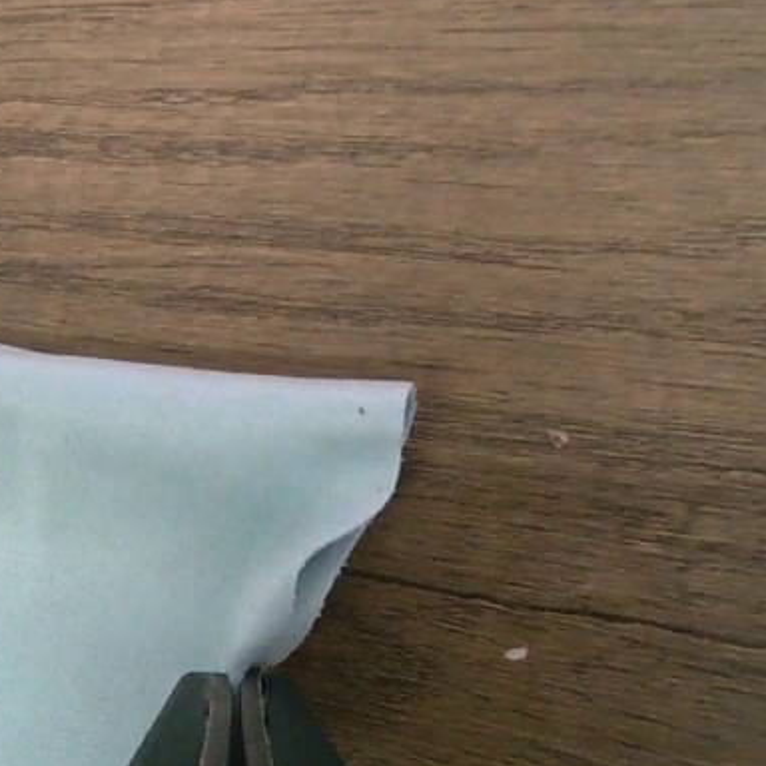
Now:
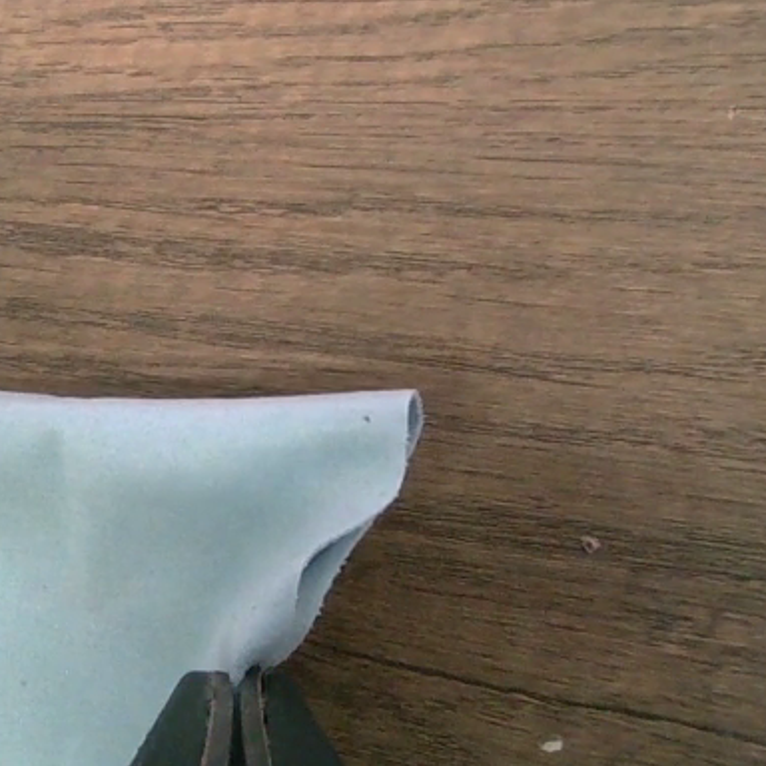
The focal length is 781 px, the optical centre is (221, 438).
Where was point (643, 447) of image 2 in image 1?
[615, 333]
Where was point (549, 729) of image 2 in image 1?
[513, 635]
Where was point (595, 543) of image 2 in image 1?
[563, 437]
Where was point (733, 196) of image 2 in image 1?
[716, 58]
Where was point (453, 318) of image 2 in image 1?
[413, 203]
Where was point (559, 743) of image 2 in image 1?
[524, 650]
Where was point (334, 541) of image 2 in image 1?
moved
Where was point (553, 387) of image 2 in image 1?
[519, 273]
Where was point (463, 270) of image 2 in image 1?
[424, 152]
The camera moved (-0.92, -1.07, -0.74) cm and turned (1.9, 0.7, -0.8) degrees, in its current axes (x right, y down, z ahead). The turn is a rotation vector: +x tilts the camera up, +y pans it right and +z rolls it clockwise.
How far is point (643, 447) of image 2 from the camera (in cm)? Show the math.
Same point in image 1: (615, 333)
Lens distortion: small
Without the rotation = (615, 333) rotated by (-1.9, -0.7, 0.8) degrees = (603, 365)
Disparity in y = 365 - 447 = -82 px
Pixels from centre = 365 - 438 = -73 px
Depth = (focal length * move down - pixels from centre * move ahead) / disparity = (781 * (-1.07) - (-73) * (-0.74)) / (-82) = (-835.67 - 54.02) / (-82) = -889.69 / (-82) = 10.8 cm
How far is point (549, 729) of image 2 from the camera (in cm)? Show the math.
Same point in image 1: (513, 635)
Lens distortion: small
Without the rotation = (513, 635) rotated by (-1.9, -0.7, 0.8) degrees = (502, 666)
Disparity in y = 666 - 729 = -63 px
Pixels from centre = 666 - 438 = 228 px
Depth = (focal length * move down - pixels from centre * move ahead) / disparity = (781 * (-1.07) - 228 * (-0.74)) / (-63) = (-835.67 - (-168.72)) / (-63) = -666.95 / (-63) = 10.6 cm
